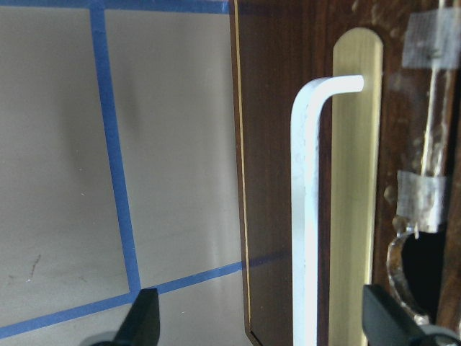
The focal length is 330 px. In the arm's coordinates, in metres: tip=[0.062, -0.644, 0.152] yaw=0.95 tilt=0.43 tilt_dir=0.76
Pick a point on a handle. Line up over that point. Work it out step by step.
Handle: pixel (312, 95)
Where the gripper would land: (175, 209)
Gap right in the picture ≈ 0.024 m
Gap up in the picture ≈ 0.092 m
Picture right, in the arm's axes = (cos(yaw), sin(yaw)) = (cos(0.95), sin(0.95)) = (0.582, 0.813)
Picture up, in the arm's axes = (-sin(yaw), cos(yaw)) = (-0.813, 0.582)
Move = gap right × picture right + gap up × picture up = 0.024 × (0.582, 0.813) + 0.092 × (-0.813, 0.582) = (-0.061, 0.073) m
Goal = tip + move = (0.062, -0.644) + (-0.061, 0.073) = (0.001, -0.571) m
Length of the move = √((-0.061)² + 0.073²) = 0.095 m
Already lined up (within 0.02 m)? 0.095 ≥ 0.02, so no
